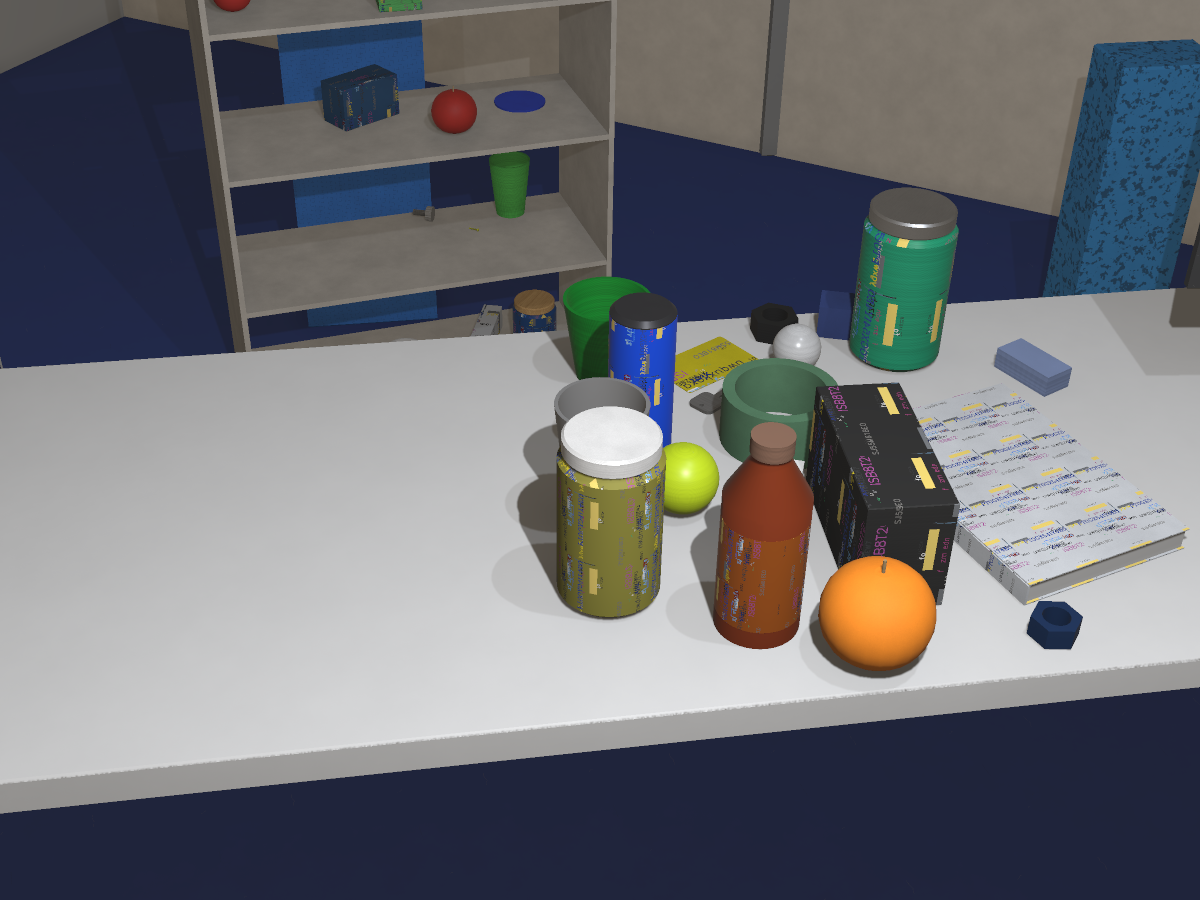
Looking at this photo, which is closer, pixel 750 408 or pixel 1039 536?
pixel 1039 536

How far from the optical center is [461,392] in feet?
4.435

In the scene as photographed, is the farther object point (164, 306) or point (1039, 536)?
point (164, 306)

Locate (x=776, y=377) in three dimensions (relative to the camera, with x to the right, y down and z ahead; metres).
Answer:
(0.148, -0.061, 1.313)

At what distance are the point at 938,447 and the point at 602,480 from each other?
34.8cm

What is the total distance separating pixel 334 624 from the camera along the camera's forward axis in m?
1.106

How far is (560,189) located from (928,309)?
6.080 feet

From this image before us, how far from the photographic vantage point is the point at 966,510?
1.193 meters

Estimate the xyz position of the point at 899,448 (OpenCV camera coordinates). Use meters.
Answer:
(0.217, -0.001, 1.131)

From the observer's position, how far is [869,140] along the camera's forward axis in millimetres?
3769

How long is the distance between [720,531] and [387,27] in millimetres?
2034

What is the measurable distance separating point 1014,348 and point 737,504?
0.466m

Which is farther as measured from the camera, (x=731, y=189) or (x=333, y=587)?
(x=731, y=189)

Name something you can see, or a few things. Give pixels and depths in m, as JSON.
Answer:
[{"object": "box", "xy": [880, 481], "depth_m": 1.098}, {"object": "jar", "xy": [903, 279], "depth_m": 1.328}]

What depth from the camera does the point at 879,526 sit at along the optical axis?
108.1cm

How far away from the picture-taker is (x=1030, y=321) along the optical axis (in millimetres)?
1464

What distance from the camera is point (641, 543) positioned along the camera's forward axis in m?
1.077

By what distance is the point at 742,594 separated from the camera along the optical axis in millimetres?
1067
